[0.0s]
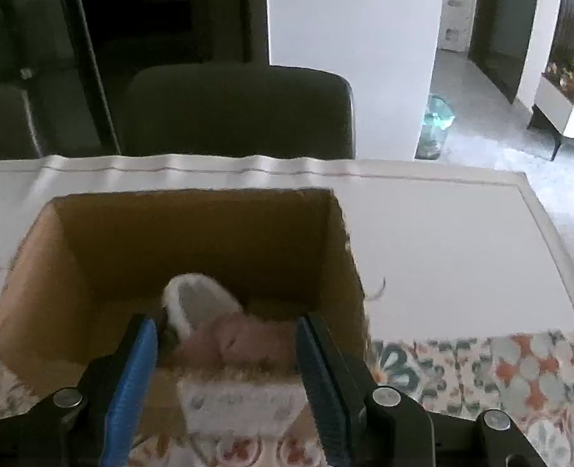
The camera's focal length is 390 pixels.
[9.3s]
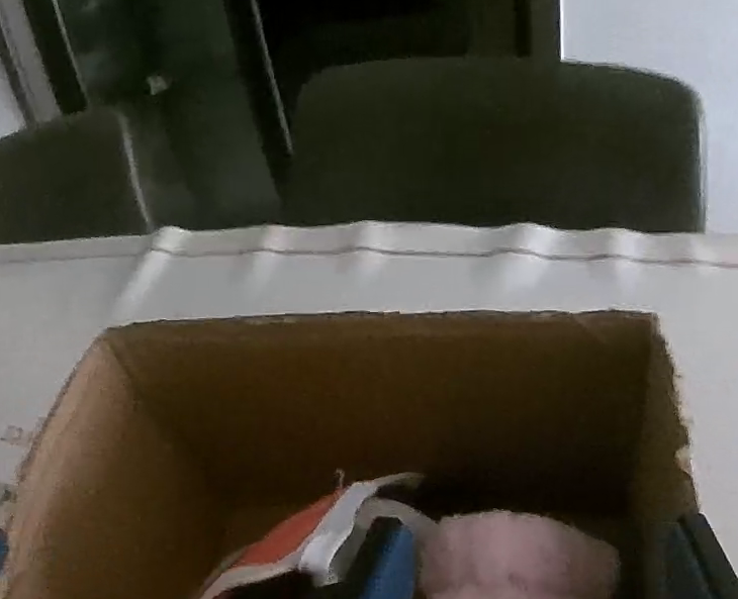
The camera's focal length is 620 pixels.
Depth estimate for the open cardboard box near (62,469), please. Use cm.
Close to 22.7 cm.
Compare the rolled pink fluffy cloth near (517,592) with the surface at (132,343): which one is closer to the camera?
The nearer one is the rolled pink fluffy cloth near (517,592).
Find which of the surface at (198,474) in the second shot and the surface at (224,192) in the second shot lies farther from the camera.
Looks like the surface at (224,192) in the second shot.
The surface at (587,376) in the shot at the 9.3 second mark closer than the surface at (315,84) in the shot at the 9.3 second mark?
yes
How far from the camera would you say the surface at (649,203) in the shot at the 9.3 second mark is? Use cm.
45.9 cm or so.
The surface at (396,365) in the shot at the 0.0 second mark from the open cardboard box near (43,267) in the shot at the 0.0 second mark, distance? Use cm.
It comes to 32.7 cm.
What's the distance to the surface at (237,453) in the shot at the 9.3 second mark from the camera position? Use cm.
It's roughly 30.2 cm from the lens.
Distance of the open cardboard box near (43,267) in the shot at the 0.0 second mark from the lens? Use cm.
Maybe 26.2 cm.
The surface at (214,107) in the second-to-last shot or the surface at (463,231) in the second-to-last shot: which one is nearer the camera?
The surface at (463,231) in the second-to-last shot, it seems.
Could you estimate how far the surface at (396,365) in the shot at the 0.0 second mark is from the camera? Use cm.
I'd say 35.2 cm.
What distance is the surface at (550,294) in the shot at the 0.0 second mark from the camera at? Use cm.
Its depth is about 40.5 cm.
